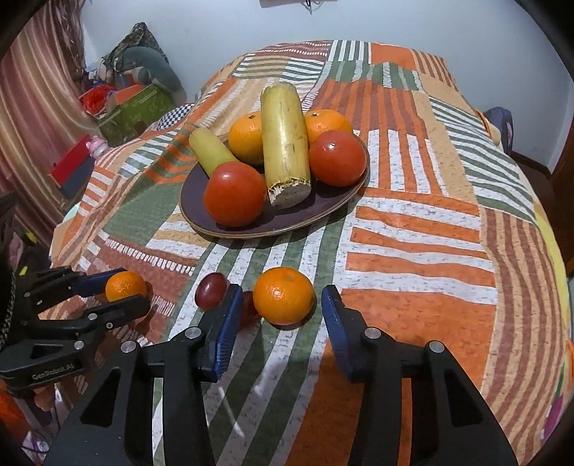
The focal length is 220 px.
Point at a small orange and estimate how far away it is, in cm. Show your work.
Position in the image: (283, 295)
Edges: (259, 277), (307, 314)
Size in pixels = √((307 - 259)² + (314 - 277)²) = 61 px
Actual size ≈ 3.2 cm
Depth = focal length · actual size / size in pixels = 220 · 3.2 / 61 = 11.5 cm
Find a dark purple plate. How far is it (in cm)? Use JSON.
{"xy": [325, 198], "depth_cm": 17.5}
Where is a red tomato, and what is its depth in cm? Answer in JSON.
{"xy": [337, 157], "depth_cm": 14.9}
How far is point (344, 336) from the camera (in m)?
0.08
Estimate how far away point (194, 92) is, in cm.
126.2
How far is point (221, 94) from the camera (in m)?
0.36
